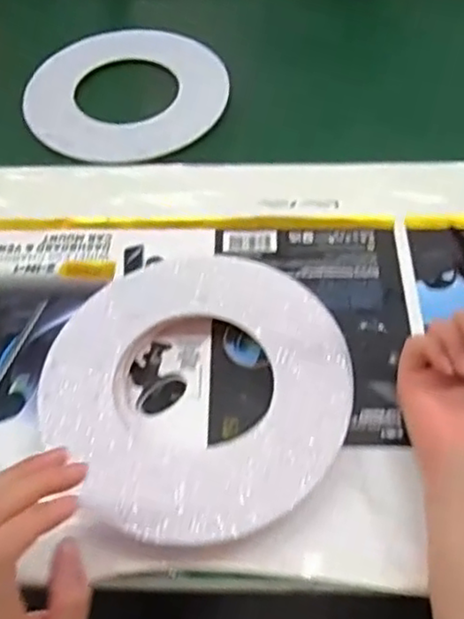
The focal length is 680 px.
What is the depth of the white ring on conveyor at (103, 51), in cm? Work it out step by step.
Edges: (22, 98), (229, 98)
Real size ≈ 20.0 cm
Apparent size = 229 - 22 = 207 px
Distance from the camera = focal length · real size / apparent size = 680 · 20.0 / 207 = 65.7 cm
